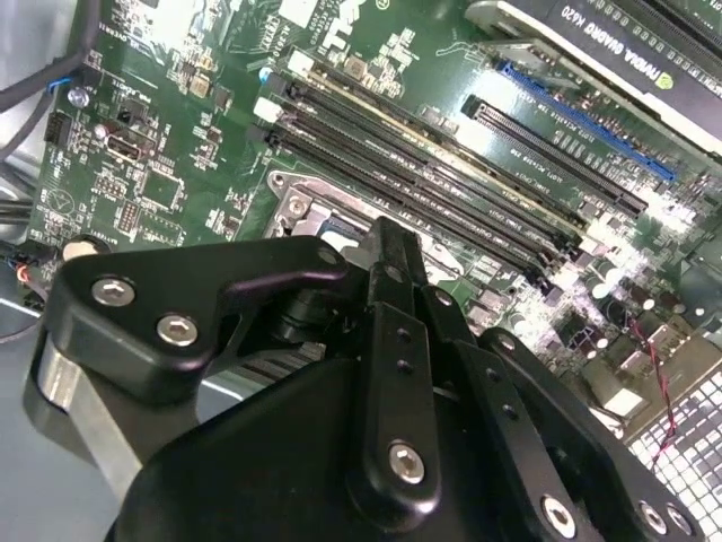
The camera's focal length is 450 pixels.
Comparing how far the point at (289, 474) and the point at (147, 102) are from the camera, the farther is the point at (147, 102).
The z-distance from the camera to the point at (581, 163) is nineteen centimetres.
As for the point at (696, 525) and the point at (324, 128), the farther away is the point at (324, 128).
